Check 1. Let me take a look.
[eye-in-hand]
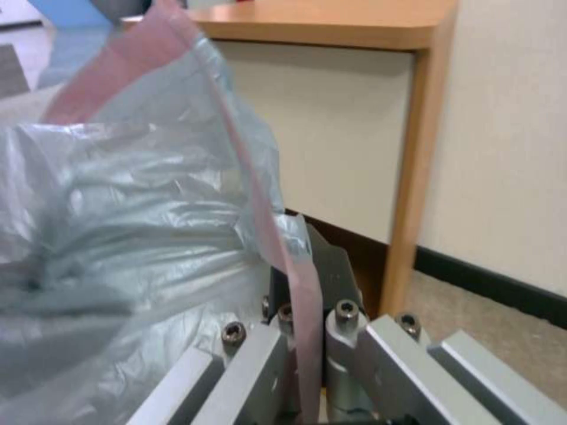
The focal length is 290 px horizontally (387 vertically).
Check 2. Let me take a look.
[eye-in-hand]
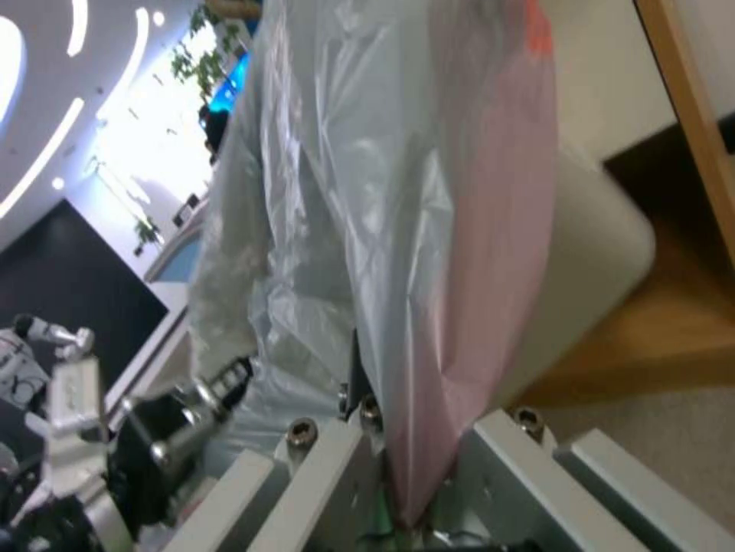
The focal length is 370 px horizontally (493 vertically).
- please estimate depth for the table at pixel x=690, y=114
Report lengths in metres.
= 0.312
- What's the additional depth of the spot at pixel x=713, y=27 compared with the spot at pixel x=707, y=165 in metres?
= 0.214
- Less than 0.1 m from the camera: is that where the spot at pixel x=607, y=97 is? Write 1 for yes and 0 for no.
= 0
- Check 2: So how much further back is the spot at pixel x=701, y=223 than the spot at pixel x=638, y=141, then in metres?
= 0.160
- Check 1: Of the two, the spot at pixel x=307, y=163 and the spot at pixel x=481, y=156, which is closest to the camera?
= spot at pixel x=307, y=163
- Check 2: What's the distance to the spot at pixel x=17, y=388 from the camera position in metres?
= 2.045
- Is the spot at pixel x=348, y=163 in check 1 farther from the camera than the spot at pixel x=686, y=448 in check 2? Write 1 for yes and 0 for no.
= 0
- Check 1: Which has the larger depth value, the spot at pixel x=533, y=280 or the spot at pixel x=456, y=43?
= spot at pixel x=533, y=280
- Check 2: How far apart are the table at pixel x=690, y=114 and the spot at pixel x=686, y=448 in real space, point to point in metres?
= 0.298
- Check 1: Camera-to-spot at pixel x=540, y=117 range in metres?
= 0.488
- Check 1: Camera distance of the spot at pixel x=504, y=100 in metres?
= 0.504
